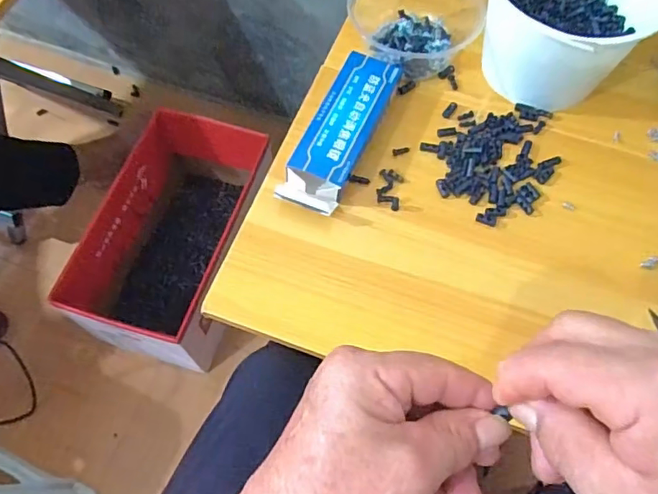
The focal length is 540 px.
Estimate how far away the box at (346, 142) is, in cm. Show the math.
Opposite edges: (375, 57), (300, 204)
Real size: about 15.9 cm
Size in the image = sqrt((375 - 300)^2 + (204 - 57)^2) = 165 px
Distance = focal length * real size / size in the image = 540 * 15.9 / 165 = 52.0 cm
